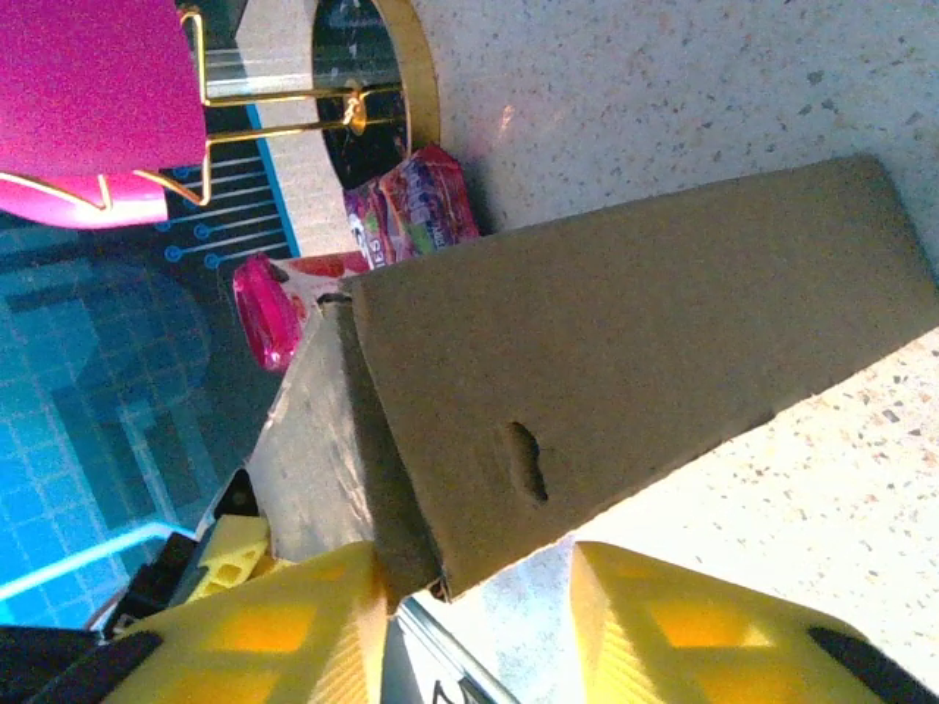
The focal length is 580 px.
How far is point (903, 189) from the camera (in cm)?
15.6
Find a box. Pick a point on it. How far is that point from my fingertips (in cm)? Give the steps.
Where the fingertips would meet: pixel (480, 571), depth ≈ 9.3 cm
Box: pixel (555, 363), depth ≈ 9.6 cm
Forward = object depth − fingertip depth = 9.6 − 9.3 = 0.3 cm
Right of the fingertips ≈ 1.3 cm
Down from the fingertips ≈ -3.4 cm
Total distance = √(forward² + right² + down²) = √(0.3² + 1.3² + (-3.4)²) = 3.7 cm
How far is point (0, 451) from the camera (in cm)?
60.7
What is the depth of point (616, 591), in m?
0.07
